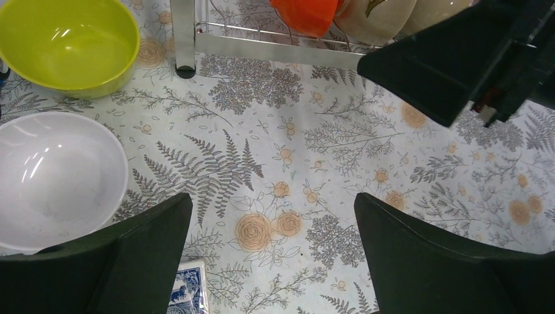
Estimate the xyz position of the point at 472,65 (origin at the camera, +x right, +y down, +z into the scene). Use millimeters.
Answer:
(110, -54, 157)

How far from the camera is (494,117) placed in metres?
0.17

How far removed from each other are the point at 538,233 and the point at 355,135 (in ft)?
1.07

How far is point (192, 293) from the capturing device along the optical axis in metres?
0.25

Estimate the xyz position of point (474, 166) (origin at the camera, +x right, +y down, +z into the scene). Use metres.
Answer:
(0.295, 0.010, 0.419)

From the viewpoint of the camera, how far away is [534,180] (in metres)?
0.45

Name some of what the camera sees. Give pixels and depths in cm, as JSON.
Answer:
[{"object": "yellow-green bowl", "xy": [69, 38], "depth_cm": 28.7}, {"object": "white bowl", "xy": [59, 176], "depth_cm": 25.5}]

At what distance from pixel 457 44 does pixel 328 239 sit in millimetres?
232

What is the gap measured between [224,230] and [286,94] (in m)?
0.18

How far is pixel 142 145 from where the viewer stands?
29.4cm

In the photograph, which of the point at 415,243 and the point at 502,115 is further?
the point at 502,115

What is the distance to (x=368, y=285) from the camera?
1.060 feet

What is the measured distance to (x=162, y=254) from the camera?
0.360 ft

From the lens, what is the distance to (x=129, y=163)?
0.939ft

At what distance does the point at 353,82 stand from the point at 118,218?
0.33 m

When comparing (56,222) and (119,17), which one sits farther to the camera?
(119,17)

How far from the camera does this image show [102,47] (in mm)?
298

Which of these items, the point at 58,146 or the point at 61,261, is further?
the point at 58,146
